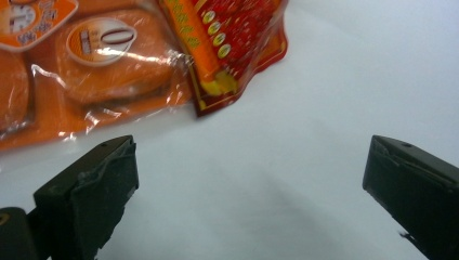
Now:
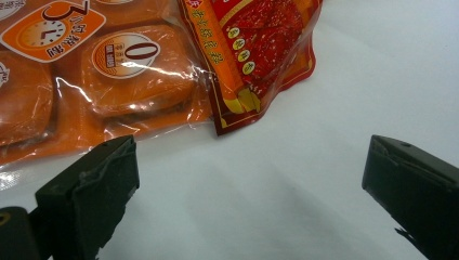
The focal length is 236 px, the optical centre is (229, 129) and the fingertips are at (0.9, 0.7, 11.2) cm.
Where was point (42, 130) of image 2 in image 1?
[20, 119]
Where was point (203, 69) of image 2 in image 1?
[180, 53]
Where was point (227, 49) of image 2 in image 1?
[203, 33]
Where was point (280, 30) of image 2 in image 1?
[253, 13]
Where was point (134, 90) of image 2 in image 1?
[113, 76]
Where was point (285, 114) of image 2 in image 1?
[261, 94]
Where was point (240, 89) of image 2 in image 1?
[217, 72]
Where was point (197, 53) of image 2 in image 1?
[174, 38]
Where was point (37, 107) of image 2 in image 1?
[13, 96]
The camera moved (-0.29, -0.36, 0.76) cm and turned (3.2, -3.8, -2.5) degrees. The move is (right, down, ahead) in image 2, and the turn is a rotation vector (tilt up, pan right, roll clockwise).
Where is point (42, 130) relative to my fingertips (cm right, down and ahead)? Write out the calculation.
Same point in image 1: (20, 119)
Lens distortion: small
Corrected for the turn = (20, 119) rotated by (-3.2, 3.8, 2.5) degrees = (47, 124)
Parallax in y = 124 − 130 = -6 px, too small to triangulate
Depth ≈ 12.2 cm
Right of the camera = (x − centre x) × depth / focal length = (42 − 229) × 12.2 / 236 = -9.7 cm
Down from the camera = (y − centre y) × depth / focal length = (130 − 129) × 12.2 / 236 = 0.1 cm
Offset = (right, down, depth) − fingertips = (-9.7, 0.1, 12.2) − (0.9, 0.7, 11.2) = (-10.6, -0.6, 1.0) cm
Between the fingers? no
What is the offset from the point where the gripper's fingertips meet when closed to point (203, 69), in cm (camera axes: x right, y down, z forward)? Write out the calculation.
Same point in image 1: (180, 53)
Lens distortion: small
Corrected for the turn = (180, 53) rotated by (-3.2, 3.8, 2.5) degrees = (200, 66)
Parallax in x = 200 − 203 = -3 px, too small to triangulate
Depth ≈ 14.3 cm
Right of the camera = (x − centre x) × depth / focal length = (203 − 229) × 14.3 / 236 = -1.6 cm
Down from the camera = (y − centre y) × depth / focal length = (69 − 129) × 14.3 / 236 = -3.6 cm
Offset = (right, down, depth) − fingertips = (-1.6, -3.6, 14.3) − (0.9, 0.7, 11.2) = (-2.5, -4.3, 3.1) cm
Between the fingers? no
